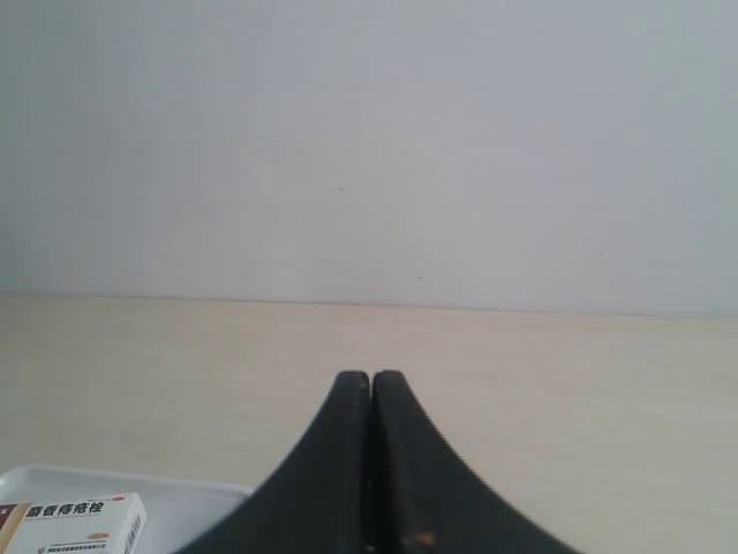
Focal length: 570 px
how far is it the spot at (597, 274) to the tray near (172, 486)
Give it in inches.
Answer:
19.2
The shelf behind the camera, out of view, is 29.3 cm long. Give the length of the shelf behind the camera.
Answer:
29.3 cm
What's the distance to the tray near (172, 486) from the camera position in inches?
Answer:
19.4
Depth to the box near (82, 519), please. Give it in inches.
Answer:
16.9
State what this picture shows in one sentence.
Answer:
A dark gripper reaches over a pale beige surface, with a light tray holding a small printed box at the lower left and a plain whitish wall behind.
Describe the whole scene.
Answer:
A mostly bare, pale beige surface stretches back to a plain whitish wall. At the lower left, a light-coloured tray holds a small box printed with Chinese characters. The dark fingers of a gripper point up from the bottom of the view.
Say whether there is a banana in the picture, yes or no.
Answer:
No, there is no banana in the picture.
